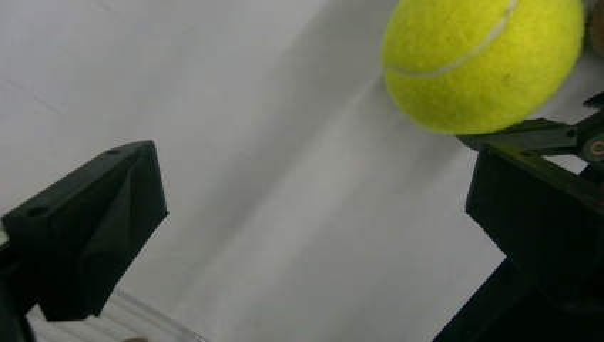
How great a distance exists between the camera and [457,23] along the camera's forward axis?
0.311 feet

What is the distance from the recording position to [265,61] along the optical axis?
0.170 meters

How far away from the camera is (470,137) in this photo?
0.415ft

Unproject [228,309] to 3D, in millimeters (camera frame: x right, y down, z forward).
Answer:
(-46, 89, 195)

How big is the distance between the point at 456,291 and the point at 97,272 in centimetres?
22.1

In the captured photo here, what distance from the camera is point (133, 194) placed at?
2.92 inches

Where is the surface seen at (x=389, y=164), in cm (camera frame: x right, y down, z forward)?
(5.5, -0.4, 19.0)

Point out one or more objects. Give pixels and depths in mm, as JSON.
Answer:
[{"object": "ball", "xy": [486, 60], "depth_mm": 96}]

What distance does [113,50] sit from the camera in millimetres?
159

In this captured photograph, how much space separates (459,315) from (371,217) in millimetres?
101

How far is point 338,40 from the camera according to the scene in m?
0.172

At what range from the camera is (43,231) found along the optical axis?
2.02 inches

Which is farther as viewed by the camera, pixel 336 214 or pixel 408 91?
pixel 336 214

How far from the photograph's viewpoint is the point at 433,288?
21.0 centimetres

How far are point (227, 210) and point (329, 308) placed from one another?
3.73 inches

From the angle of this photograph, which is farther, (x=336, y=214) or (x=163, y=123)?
(x=336, y=214)

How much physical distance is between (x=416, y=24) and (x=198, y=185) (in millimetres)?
136

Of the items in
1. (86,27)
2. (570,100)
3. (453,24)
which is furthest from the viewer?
(570,100)
